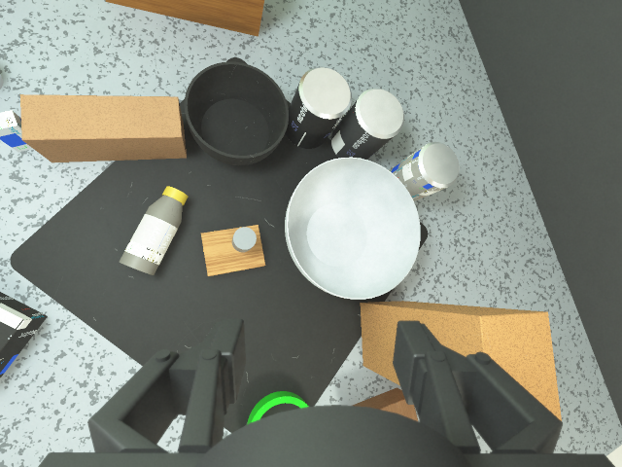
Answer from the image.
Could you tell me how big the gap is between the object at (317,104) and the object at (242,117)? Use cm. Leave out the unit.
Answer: 0.6
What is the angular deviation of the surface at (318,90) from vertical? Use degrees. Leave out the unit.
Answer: 90
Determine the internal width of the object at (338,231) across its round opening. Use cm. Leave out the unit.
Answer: 19.2
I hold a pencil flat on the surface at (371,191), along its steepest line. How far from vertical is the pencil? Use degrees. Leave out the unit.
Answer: 37
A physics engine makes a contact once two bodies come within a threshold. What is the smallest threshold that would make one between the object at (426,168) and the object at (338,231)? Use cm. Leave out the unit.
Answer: 0.8
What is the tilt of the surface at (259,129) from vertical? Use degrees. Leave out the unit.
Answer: 90
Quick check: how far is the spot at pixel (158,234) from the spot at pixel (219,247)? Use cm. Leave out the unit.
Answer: 8.1
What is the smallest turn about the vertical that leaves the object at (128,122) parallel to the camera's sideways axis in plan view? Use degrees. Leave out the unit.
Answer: 8
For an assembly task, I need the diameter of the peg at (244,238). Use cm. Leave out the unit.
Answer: 3.0
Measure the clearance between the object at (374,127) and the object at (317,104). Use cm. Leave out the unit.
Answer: 0.7
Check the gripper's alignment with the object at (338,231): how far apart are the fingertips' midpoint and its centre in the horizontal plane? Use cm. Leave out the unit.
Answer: 17.3
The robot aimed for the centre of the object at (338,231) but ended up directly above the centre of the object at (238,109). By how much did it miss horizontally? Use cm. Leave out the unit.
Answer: 22.3
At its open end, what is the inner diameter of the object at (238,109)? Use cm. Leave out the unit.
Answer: 13.0
